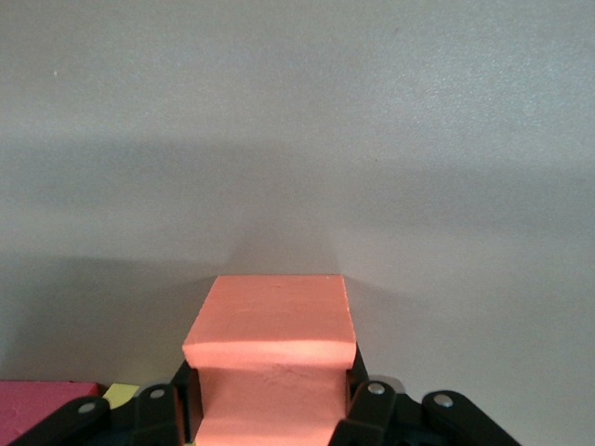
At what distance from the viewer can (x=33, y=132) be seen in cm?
16.4

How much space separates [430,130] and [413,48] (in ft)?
0.115

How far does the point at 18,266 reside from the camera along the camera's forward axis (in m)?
0.181

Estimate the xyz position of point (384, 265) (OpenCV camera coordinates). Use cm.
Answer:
(4.1, 2.0, 17.6)

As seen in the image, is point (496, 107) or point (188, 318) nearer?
point (496, 107)

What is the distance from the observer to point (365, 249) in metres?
0.174

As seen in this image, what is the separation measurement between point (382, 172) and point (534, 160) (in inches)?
2.71

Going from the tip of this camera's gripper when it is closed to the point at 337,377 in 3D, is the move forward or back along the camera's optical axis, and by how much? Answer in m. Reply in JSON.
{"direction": "back", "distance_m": 0.038}

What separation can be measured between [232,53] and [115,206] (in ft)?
0.296

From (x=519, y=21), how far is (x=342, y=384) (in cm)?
16.1

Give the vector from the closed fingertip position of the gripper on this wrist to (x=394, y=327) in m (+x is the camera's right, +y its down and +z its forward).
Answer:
(0.060, -0.007, 0.021)

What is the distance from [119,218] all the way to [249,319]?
0.087 meters

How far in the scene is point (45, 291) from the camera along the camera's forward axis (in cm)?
18.5

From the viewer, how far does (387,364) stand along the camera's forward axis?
19.1cm

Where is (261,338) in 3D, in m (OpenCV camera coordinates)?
(-0.013, 0.039, 0.124)

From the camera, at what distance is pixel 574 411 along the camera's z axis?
19.7 cm

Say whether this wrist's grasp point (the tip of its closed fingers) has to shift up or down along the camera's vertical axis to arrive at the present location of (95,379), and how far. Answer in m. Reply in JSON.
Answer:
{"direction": "down", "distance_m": 0.026}

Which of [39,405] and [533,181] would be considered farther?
[39,405]

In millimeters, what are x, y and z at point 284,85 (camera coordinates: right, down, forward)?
(-6, -61, 156)

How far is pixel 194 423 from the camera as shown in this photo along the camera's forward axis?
124 mm

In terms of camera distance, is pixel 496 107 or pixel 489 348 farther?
pixel 489 348

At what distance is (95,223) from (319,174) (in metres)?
0.111

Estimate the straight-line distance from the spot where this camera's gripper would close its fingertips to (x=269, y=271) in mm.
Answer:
39

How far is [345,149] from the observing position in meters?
0.162

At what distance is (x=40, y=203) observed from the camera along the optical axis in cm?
17.2
